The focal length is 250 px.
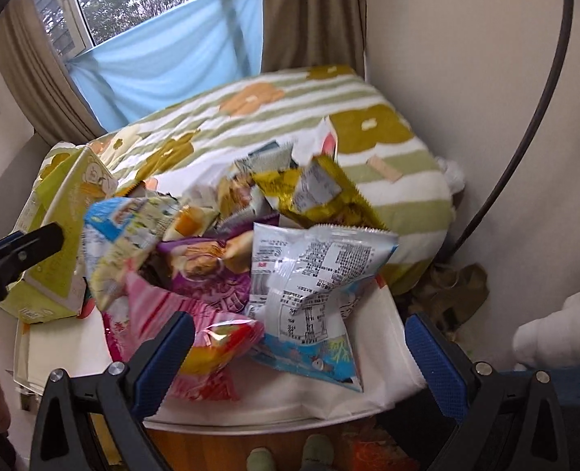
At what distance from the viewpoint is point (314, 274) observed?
152 mm

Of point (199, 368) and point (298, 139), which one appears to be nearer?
point (199, 368)

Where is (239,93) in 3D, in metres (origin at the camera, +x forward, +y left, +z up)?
(0.905, 0.211, 0.594)

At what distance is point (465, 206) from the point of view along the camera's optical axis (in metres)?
0.60

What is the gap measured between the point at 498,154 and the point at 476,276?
34.8cm

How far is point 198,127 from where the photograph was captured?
32.21 inches

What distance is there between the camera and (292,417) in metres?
0.16

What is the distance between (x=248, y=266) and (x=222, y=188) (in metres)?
0.10

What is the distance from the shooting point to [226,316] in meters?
0.15

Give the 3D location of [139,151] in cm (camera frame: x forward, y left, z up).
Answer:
(84.2, 61.2, 34.4)

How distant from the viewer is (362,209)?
0.18 meters

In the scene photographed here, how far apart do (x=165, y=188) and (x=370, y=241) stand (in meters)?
0.34

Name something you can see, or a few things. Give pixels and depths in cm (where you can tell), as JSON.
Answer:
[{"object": "white-blue bag", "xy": [310, 292], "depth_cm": 14.6}, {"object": "flowered striped cover", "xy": [281, 104], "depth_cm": 79.3}, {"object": "small white table", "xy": [326, 410], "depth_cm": 15.7}, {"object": "dark cable", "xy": [542, 100]}, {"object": "pink bag", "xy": [163, 312], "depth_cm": 15.7}, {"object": "gold bag", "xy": [318, 194], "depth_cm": 17.3}]

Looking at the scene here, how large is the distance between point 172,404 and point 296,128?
0.71m

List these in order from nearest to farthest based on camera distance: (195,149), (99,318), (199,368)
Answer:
(199,368)
(99,318)
(195,149)

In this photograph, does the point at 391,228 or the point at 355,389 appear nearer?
the point at 355,389

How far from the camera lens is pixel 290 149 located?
9.61 inches

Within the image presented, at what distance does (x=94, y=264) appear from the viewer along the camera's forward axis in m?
0.14
